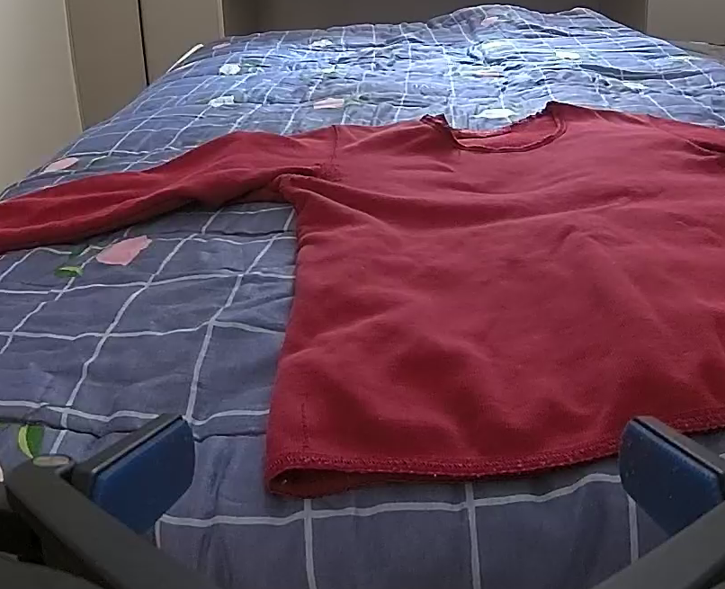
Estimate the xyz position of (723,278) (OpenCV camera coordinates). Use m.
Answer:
(0.215, -0.008, 0.358)

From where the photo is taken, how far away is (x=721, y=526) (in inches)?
2.93

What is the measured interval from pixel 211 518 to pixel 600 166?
45.5 cm

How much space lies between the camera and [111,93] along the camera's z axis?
6.735 ft

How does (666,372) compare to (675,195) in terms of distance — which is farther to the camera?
(675,195)

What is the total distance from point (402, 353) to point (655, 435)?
21.4 cm

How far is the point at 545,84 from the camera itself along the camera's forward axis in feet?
2.929

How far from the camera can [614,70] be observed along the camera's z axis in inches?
37.16

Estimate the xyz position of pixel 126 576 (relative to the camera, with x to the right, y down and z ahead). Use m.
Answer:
(-0.028, 0.033, 0.069)

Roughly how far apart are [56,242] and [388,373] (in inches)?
14.16

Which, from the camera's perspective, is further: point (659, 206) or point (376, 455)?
point (659, 206)

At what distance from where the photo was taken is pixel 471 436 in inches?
11.12

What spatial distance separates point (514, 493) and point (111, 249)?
0.384 meters

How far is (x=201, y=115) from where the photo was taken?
2.845 ft

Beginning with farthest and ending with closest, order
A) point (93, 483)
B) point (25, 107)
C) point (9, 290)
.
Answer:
1. point (25, 107)
2. point (9, 290)
3. point (93, 483)

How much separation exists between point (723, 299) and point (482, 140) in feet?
1.280

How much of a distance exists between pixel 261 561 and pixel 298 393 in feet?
0.296

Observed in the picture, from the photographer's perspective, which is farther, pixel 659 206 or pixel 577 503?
pixel 659 206

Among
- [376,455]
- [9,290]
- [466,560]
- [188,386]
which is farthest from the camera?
[9,290]

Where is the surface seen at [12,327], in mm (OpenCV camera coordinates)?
(-239, 25, 411)

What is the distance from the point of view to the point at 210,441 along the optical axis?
0.312 metres

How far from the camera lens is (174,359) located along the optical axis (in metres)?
0.371

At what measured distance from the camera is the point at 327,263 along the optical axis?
43.4 centimetres
